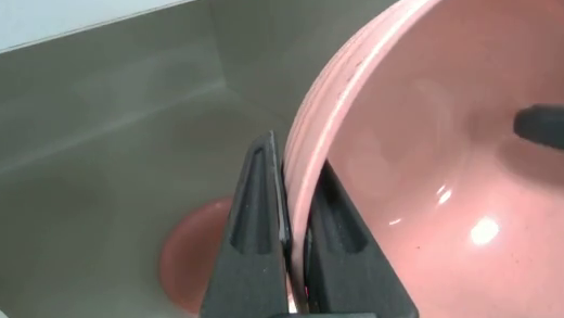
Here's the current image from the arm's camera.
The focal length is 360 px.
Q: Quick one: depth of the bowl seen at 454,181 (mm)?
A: I'd say 181 mm.
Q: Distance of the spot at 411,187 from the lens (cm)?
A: It's 17.7 cm away.
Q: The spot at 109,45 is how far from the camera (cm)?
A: It's 61.5 cm away.
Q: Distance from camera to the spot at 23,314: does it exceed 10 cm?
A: Yep
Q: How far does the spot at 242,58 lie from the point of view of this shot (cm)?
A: I'd estimate 67.9 cm.
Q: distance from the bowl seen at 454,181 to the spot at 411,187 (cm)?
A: Around 2.3 cm, point to point.
